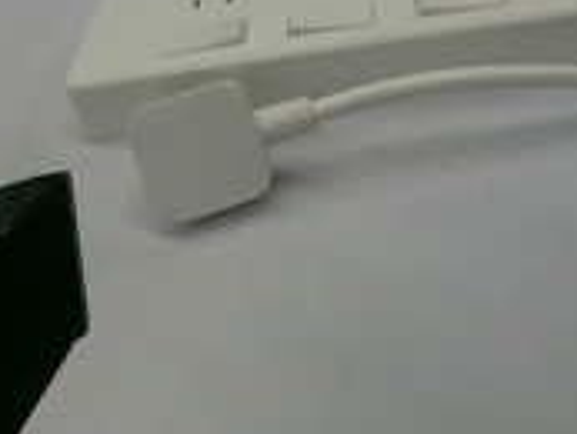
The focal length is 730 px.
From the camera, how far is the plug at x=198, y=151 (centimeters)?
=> Around 21.0 centimeters.
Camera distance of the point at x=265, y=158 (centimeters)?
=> Around 21.0 centimeters.
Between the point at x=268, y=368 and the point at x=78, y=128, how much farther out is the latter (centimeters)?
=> Around 8.7 centimeters.
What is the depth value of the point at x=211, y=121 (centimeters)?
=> Around 20.7 centimeters.
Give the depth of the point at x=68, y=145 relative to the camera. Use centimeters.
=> Around 26.4 centimeters.
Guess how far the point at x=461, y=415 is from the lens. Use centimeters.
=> Around 16.4 centimeters.
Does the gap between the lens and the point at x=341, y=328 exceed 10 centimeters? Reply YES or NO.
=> YES.
